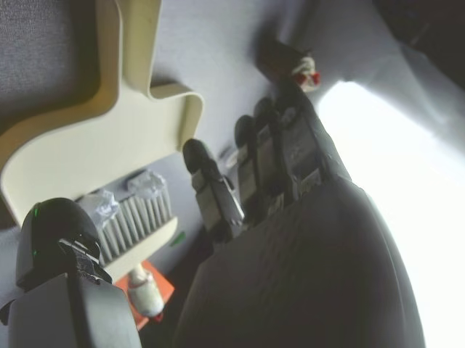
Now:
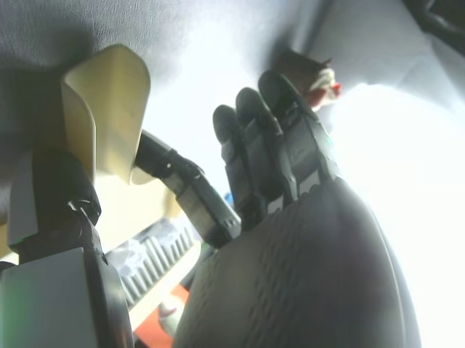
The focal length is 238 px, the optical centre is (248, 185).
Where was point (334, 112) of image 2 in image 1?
[315, 107]
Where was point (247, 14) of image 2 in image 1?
out of view
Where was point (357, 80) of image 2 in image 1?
[336, 76]
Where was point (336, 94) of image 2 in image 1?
[315, 82]
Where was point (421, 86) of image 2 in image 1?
[391, 83]
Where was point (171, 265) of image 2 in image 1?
[146, 235]
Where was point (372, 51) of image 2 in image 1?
[349, 49]
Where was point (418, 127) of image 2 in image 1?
[389, 124]
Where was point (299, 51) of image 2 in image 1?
[285, 42]
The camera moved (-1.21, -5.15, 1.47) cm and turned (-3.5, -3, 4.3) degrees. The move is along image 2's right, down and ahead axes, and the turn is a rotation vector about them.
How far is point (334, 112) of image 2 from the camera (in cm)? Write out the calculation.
Same point in image 1: (315, 107)
Lens distortion: small
With the camera's turn undone = (315, 107) rotated by (3.5, 3, -4.3) degrees = (324, 84)
Parallax in y = 84 − 112 = -28 px
Pixels from centre = 84 − 185 = -101 px
Depth = (focal length × move down − pixels from centre × move ahead) ÷ parallax = (238 × (-5.15) − (-101) × 1.47) ÷ (-28) = (-1225.7 − (-148.47)) ÷ (-28) = -1077.23 ÷ (-28) = 38.5 cm
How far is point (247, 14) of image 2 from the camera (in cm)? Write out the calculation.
Same point in image 1: out of view, so can't triangulate
Depth ≈ 18.0 cm
